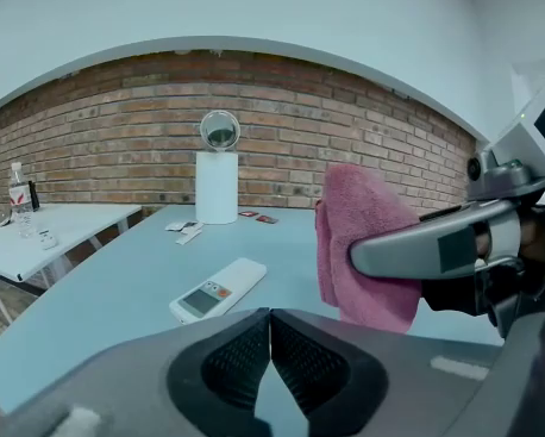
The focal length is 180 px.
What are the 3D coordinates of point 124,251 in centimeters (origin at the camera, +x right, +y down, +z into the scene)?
(-31.6, 7.1, 31.4)

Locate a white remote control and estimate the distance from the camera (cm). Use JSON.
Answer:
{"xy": [218, 287], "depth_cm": 23.5}

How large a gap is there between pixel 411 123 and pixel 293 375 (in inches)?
48.32

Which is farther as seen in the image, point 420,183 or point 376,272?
point 420,183

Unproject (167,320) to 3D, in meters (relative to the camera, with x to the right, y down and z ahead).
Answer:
(-0.129, 0.127, 0.184)

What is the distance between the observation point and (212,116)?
1.707 feet

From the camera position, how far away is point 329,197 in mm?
137

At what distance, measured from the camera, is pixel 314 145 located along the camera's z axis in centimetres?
76.8

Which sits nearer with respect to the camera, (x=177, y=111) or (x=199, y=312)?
(x=199, y=312)

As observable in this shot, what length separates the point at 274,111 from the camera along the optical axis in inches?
27.59

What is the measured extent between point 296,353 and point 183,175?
0.791 meters

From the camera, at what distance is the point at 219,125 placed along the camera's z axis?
0.551 meters

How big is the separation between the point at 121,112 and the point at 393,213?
3.296 feet

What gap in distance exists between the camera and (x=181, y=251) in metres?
0.351

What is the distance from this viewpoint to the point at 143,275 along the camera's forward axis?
0.846 feet

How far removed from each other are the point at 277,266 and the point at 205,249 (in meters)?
0.164

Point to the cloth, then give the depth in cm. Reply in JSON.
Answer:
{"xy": [365, 205], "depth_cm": 11.9}

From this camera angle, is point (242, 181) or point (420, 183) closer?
point (242, 181)

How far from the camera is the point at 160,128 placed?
0.642 meters
